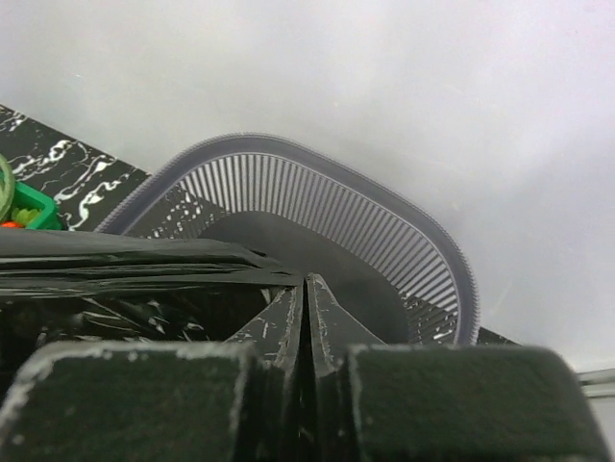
- larger camera distance the surface at [427, 292] or the surface at [164, 278]: The surface at [427, 292]
- the surface at [108, 52] depth: 16.2 inches
- which nearer the surface at [573, 43] vs the surface at [372, 192]: The surface at [573, 43]
- the surface at [507, 66] depth: 9.8 inches
- depth at the surface at [382, 274]: 14.2 inches
